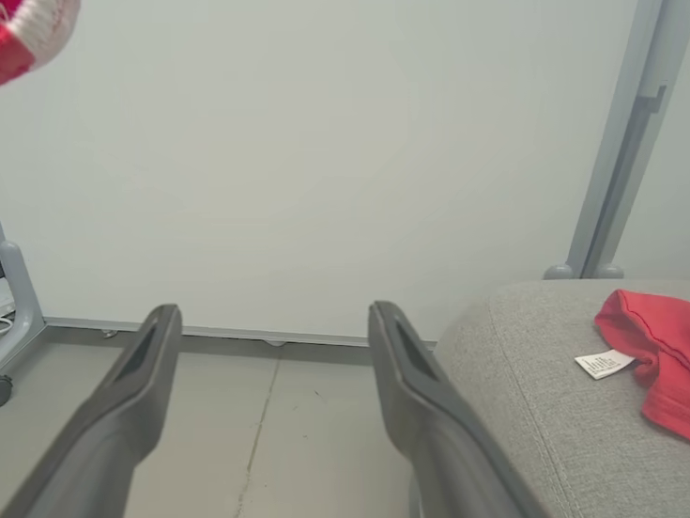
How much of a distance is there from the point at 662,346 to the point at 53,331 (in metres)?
1.039

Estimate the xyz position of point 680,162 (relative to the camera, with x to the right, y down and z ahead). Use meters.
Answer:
(0.465, -0.135, 0.721)

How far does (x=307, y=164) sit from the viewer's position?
2.324 feet

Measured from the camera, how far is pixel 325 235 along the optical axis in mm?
762

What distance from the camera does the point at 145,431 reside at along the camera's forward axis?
0.251 feet

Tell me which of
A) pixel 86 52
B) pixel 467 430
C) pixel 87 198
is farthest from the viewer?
pixel 87 198

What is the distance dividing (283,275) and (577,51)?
0.522 metres

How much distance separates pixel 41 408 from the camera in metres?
0.726

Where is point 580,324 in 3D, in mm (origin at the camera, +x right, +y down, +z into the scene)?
(193, 55, 414)

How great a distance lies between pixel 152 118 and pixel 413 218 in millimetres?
431

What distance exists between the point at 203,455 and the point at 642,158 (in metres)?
0.774

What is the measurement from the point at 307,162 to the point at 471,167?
241 mm

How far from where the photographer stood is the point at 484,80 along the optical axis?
66.4 cm

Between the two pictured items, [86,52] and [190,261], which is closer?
[86,52]

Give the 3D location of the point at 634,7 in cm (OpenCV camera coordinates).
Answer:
(35.4, -31.0, 63.1)

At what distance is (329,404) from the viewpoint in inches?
31.66

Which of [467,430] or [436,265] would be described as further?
[436,265]

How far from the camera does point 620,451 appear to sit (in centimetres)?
29.6

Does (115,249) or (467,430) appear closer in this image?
(467,430)

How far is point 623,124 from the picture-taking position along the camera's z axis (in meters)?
0.697

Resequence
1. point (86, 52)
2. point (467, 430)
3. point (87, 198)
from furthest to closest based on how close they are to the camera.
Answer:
point (87, 198)
point (86, 52)
point (467, 430)

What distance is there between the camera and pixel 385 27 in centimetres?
62.9

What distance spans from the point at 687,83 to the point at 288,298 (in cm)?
63.9
